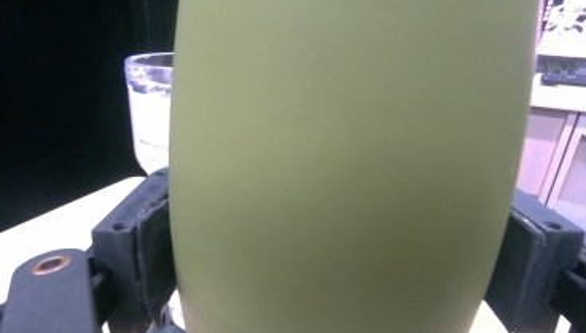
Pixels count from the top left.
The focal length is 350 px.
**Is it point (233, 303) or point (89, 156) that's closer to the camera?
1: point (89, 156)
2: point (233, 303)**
2: point (233, 303)

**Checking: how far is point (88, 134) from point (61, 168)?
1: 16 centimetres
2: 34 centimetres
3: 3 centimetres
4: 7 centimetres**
1: 16 centimetres

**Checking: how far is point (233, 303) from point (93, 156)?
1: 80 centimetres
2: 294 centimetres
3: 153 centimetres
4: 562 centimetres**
3: 153 centimetres

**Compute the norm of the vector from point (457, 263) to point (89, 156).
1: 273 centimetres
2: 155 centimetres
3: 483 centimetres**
2: 155 centimetres

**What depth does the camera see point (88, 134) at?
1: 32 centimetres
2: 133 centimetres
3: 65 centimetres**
2: 133 centimetres

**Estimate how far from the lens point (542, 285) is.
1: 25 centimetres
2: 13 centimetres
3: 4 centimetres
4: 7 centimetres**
4: 7 centimetres

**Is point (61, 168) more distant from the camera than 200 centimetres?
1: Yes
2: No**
2: No

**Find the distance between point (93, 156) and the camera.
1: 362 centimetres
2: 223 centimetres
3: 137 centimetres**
3: 137 centimetres

